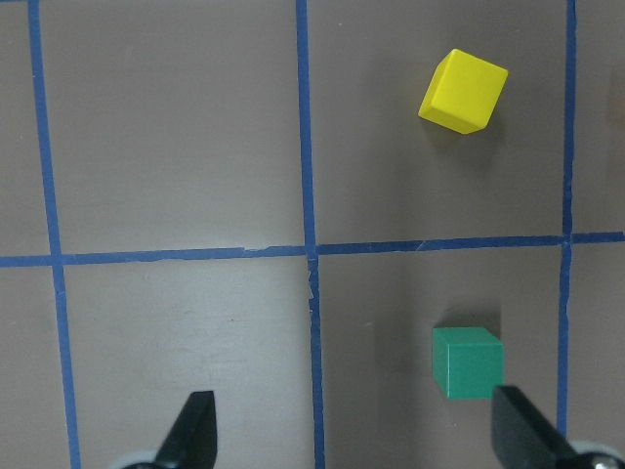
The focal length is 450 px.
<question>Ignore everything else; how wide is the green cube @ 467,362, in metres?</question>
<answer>0.064 m</answer>
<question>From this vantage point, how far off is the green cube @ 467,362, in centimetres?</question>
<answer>38.9 cm</answer>
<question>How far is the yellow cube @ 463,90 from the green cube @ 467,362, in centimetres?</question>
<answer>22.7 cm</answer>
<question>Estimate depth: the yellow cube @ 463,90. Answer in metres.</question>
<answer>0.363 m</answer>
